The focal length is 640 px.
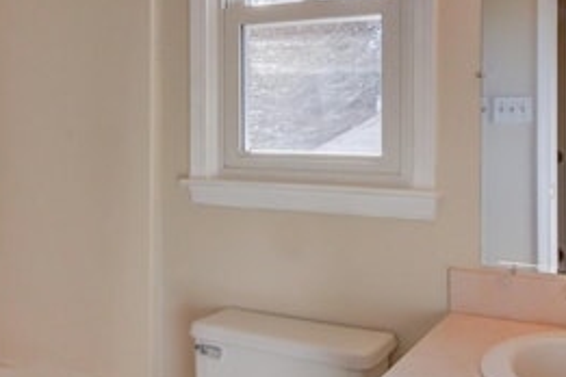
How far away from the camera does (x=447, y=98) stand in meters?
1.62

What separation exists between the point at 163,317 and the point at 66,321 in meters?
0.40

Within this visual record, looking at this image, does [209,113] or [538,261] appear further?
[209,113]

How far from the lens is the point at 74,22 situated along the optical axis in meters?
2.16

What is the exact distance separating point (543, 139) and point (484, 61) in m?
0.24

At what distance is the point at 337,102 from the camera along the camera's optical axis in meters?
1.83

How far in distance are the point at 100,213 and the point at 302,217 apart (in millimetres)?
733

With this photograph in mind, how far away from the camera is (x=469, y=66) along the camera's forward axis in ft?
5.19

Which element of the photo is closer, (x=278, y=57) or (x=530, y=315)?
(x=530, y=315)

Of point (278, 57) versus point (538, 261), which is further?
point (278, 57)

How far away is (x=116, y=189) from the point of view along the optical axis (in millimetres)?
2119

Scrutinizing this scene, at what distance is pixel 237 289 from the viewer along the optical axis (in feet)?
6.48

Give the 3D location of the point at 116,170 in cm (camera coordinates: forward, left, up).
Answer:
(211, 54, 6)

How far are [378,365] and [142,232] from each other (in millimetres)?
880

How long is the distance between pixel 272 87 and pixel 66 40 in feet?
2.55

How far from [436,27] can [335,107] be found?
0.38 meters

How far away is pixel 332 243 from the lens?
1.81m

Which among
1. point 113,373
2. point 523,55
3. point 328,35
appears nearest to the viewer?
point 523,55

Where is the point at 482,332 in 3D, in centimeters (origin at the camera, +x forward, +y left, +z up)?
(150, -46, -33)

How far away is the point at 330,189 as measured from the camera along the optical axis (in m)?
1.77

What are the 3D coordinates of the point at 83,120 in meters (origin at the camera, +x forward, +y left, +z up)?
(2.17, 0.67, 0.23)

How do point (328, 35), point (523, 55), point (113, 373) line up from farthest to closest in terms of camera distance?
1. point (113, 373)
2. point (328, 35)
3. point (523, 55)

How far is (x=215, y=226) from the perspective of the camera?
2.00 meters
